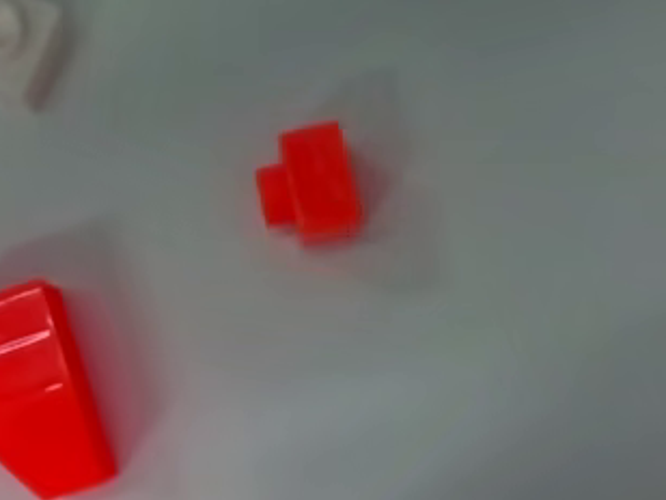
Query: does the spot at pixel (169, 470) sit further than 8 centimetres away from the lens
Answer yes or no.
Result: yes
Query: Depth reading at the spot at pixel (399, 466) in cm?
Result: ~20.1 centimetres
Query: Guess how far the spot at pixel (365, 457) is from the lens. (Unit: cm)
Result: ~20.1 centimetres
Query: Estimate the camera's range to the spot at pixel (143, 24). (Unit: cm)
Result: ~20.7 centimetres
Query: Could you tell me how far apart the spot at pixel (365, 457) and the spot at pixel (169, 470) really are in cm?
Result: ~3.0 centimetres
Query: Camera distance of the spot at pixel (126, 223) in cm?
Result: ~20.3 centimetres
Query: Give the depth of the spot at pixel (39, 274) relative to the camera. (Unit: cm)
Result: ~20.2 centimetres
